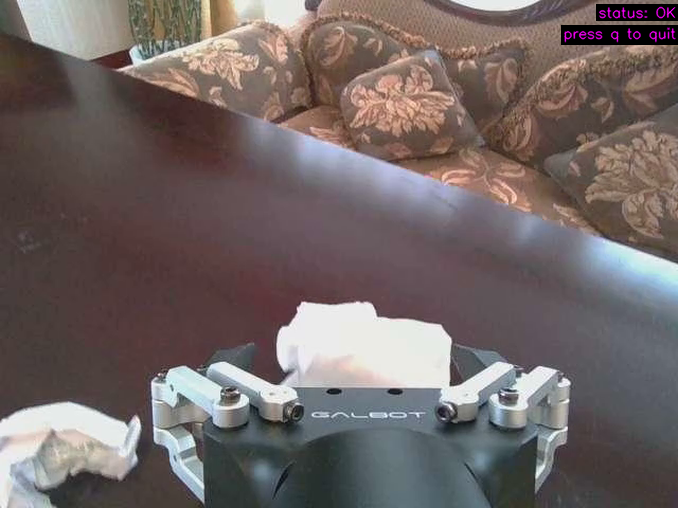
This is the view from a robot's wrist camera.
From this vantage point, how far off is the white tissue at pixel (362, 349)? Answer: 195 millimetres
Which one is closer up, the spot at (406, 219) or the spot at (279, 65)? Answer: the spot at (406, 219)
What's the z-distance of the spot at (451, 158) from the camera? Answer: 1144 millimetres
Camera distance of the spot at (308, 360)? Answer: 191 millimetres
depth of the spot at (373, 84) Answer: 1198 millimetres
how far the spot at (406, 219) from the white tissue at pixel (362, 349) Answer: 158 millimetres
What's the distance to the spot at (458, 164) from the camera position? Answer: 1128 millimetres
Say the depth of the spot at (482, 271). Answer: 292 millimetres
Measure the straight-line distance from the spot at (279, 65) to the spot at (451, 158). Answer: 599 millimetres
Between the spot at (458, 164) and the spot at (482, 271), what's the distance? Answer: 907 millimetres
